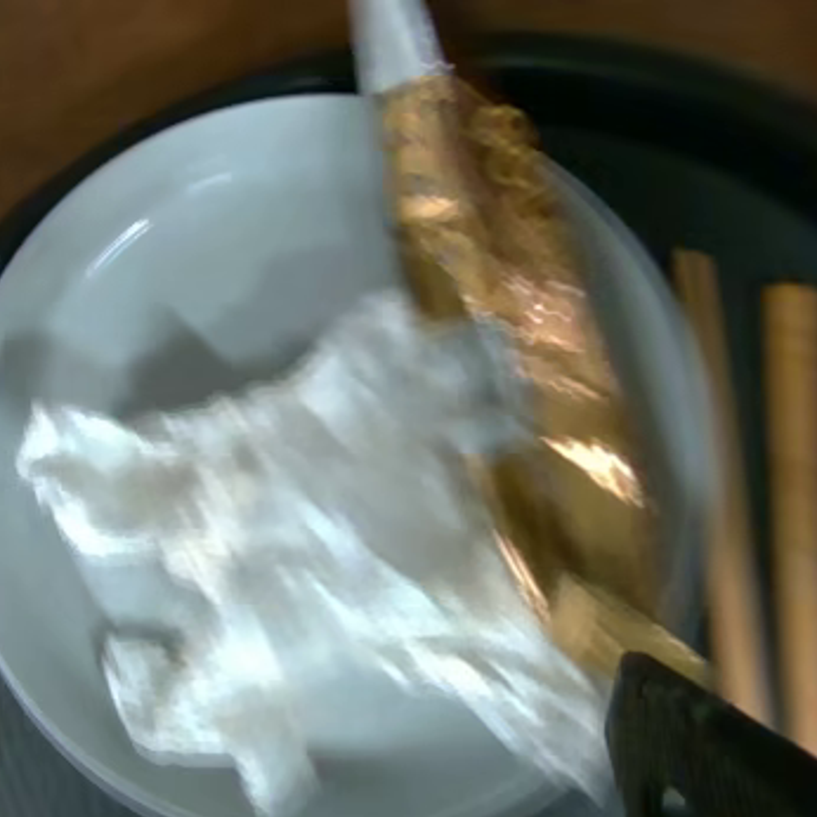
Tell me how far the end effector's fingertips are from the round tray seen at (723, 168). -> Roughly 18.6 cm.
